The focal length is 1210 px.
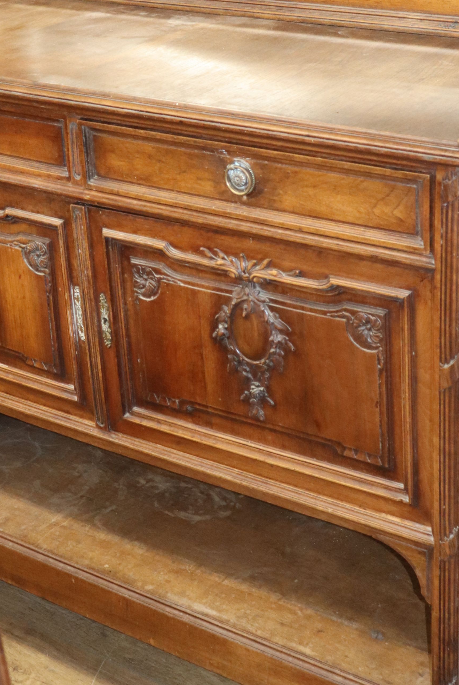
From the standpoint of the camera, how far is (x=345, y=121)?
1.48 metres

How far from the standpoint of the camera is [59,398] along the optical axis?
199 cm

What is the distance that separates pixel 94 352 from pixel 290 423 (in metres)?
0.35

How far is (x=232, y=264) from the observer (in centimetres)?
167

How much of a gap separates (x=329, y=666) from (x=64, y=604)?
0.53 m

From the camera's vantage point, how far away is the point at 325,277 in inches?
62.6

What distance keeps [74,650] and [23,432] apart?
0.45m

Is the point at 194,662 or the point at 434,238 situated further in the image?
the point at 194,662

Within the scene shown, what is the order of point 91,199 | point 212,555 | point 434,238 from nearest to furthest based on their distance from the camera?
point 434,238 < point 91,199 < point 212,555

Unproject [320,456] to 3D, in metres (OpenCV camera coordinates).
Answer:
(0.13, 0.16, 1.72)

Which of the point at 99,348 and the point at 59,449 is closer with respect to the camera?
the point at 99,348

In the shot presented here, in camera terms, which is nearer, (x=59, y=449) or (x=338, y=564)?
(x=338, y=564)

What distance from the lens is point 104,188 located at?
1.75 m

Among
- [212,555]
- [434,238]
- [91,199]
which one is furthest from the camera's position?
[212,555]

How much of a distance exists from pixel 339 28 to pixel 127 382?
0.65m

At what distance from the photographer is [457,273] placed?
1.47 meters

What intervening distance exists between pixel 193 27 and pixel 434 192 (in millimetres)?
696

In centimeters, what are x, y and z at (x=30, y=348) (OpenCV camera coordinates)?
(-33, 1, 199)

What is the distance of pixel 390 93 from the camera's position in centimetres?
157

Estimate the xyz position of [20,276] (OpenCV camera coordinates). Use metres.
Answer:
(-0.33, -0.10, 1.93)

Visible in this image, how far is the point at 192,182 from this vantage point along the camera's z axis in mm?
1659

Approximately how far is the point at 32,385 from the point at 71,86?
1.80 ft

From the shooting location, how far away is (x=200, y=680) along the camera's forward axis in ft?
7.28
